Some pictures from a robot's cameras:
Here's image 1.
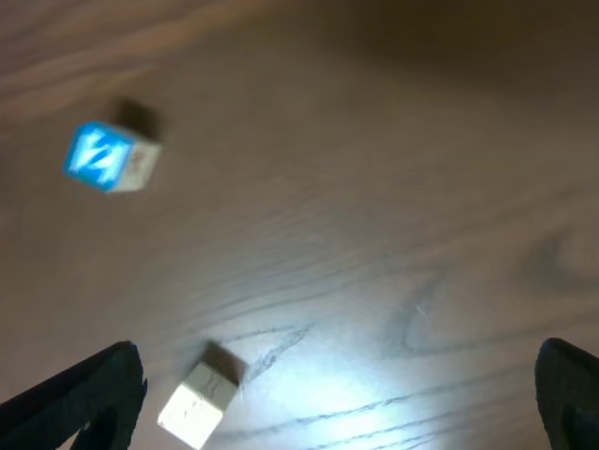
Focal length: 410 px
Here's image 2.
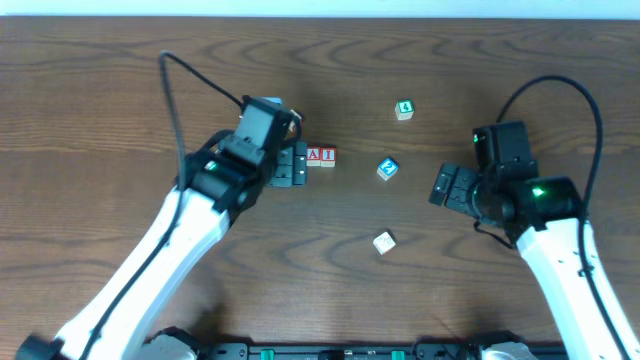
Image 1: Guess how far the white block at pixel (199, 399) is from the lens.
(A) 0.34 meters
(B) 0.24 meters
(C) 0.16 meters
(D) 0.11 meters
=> (B) 0.24 meters
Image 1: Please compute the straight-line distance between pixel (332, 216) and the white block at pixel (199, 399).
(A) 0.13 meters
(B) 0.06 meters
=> (A) 0.13 meters
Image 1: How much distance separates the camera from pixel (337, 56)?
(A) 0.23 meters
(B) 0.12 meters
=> (A) 0.23 meters
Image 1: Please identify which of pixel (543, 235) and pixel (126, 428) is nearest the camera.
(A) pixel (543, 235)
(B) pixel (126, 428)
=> (B) pixel (126, 428)
